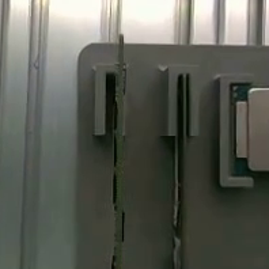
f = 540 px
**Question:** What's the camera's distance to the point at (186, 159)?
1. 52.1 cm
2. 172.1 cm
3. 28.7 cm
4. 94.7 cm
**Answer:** 3

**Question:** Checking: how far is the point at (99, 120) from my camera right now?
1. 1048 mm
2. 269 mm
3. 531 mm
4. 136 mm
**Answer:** 2

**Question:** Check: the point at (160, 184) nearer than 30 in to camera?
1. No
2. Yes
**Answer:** 2

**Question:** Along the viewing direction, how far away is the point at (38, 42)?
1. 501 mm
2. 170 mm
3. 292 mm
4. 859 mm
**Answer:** 3

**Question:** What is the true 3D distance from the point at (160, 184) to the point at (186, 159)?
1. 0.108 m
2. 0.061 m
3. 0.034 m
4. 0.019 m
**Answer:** 4

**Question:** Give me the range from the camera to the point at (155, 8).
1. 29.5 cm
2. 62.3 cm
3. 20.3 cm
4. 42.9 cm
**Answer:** 1

